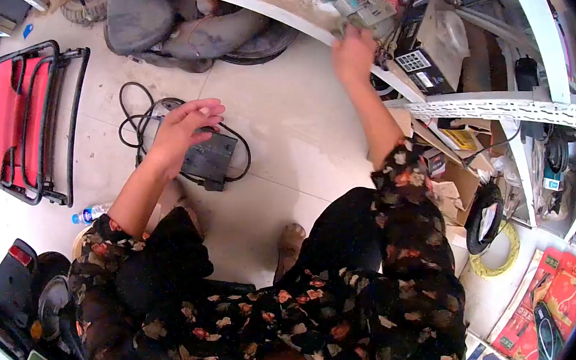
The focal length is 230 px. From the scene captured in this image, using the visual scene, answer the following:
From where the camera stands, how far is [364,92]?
338 mm

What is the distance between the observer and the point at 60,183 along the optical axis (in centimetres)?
39.7

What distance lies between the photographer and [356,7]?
1.171 ft

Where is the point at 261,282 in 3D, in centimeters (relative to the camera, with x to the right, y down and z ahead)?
(-8.6, 35.9, 73.5)

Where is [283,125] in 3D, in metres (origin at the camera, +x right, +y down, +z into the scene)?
(-0.013, -0.173, 0.705)

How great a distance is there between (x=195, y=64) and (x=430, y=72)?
0.609 meters

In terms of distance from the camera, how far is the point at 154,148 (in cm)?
26.5

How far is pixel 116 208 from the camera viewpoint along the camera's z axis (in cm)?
24.8

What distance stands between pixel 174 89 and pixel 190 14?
0.232 meters

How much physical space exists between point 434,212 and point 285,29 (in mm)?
602

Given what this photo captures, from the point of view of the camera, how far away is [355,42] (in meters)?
0.342

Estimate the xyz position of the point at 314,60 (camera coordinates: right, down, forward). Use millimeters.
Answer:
(93, -379, 649)

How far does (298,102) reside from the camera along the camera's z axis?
690mm

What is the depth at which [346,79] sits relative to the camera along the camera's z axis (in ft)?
1.150

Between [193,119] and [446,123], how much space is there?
71.2cm

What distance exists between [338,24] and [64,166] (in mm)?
768

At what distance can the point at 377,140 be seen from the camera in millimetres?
340

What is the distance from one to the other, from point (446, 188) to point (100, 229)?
1.060 m
